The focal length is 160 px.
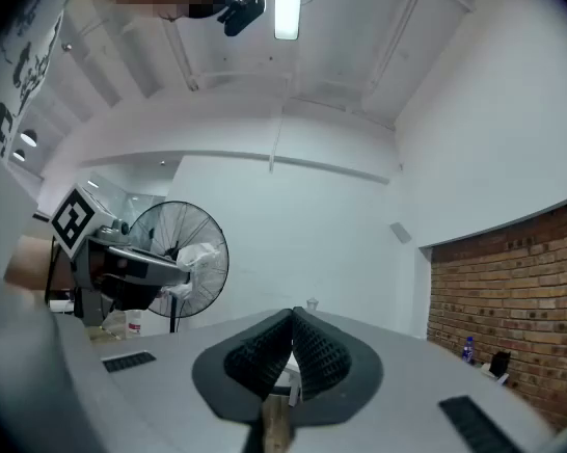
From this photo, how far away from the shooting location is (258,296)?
129.3 centimetres

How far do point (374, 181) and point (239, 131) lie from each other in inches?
66.38

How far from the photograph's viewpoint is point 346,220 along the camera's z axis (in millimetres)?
1472

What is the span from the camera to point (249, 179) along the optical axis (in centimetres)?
158.0

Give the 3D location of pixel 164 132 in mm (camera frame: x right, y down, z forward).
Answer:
(-1663, -1307, 1711)

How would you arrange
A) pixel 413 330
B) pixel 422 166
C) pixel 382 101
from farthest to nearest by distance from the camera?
pixel 382 101, pixel 422 166, pixel 413 330

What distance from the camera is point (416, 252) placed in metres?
1.229

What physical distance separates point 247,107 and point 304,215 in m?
1.680

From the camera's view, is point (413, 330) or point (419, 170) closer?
point (413, 330)

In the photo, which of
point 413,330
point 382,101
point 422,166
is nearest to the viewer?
point 413,330

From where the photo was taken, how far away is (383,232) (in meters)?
1.445

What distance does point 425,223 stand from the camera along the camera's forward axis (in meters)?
1.174

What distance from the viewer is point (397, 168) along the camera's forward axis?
1592mm

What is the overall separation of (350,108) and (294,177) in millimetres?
1433

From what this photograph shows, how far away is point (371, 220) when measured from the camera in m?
1.476

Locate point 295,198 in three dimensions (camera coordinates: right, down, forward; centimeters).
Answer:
(11.7, -27.1, 152.5)

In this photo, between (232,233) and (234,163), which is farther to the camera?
(234,163)

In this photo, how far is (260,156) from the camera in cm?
162.1

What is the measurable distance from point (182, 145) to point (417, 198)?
2.760m

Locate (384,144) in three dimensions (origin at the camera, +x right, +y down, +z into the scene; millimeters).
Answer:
(1310, -1072, 1692)

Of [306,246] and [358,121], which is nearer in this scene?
[306,246]

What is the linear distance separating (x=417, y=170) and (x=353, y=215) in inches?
35.75

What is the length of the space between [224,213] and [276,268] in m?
0.726
